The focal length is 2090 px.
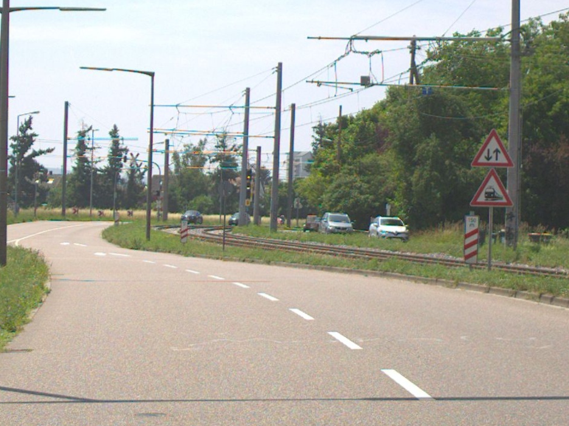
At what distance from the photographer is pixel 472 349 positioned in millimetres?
21133

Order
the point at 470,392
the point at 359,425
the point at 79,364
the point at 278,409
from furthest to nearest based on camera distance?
the point at 79,364 > the point at 470,392 > the point at 278,409 > the point at 359,425

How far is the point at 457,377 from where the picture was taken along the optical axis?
1791 cm

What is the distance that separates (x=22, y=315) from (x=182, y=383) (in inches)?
359

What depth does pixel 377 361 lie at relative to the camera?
19.4m

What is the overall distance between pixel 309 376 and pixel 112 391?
6.57ft

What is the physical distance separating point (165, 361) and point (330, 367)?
1694 mm

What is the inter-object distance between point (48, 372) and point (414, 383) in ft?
11.3

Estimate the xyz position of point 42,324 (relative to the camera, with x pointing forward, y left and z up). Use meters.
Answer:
(25.92, 3.02, -1.39)

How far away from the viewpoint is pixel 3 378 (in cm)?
1788

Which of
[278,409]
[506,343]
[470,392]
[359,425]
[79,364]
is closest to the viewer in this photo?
[359,425]

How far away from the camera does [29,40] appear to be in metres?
47.6

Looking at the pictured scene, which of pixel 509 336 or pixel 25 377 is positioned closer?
pixel 25 377

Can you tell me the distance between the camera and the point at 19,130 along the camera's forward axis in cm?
4740

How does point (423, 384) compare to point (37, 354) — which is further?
point (37, 354)

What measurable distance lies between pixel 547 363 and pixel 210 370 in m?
3.12

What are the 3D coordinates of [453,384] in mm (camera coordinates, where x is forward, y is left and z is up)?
(17134, -1377, -1399)

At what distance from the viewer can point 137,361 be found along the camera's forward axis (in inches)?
773

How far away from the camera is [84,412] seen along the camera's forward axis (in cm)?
1486

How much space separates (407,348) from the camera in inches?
841

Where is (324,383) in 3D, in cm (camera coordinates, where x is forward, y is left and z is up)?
(1720, -33, -140)

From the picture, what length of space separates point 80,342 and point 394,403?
25.5ft

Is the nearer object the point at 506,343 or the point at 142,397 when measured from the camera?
the point at 142,397
